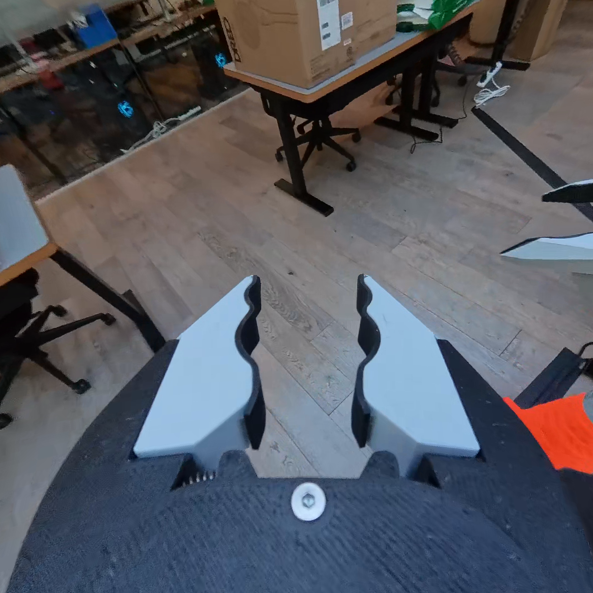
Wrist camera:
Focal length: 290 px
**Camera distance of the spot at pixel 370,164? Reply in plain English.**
From where the picture was taken, the spot at pixel 370,164 is about 2.06 m away.

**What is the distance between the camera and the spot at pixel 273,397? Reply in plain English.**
From where the picture was taken, the spot at pixel 273,397 is about 1.22 m away.

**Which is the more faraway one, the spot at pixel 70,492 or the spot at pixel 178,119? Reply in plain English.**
In terms of distance to the camera, between the spot at pixel 70,492 and the spot at pixel 178,119 the larger belongs to the spot at pixel 178,119.

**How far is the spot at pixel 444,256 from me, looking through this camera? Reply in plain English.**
Measured from the camera, the spot at pixel 444,256 is 1.46 m away.

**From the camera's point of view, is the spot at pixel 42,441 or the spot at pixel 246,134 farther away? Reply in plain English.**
Given the spot at pixel 246,134 and the spot at pixel 42,441, the farther one from the lens is the spot at pixel 246,134.

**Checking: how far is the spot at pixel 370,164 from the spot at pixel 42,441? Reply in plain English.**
A straight line from the spot at pixel 370,164 to the spot at pixel 42,441 would be 2.42 m long.

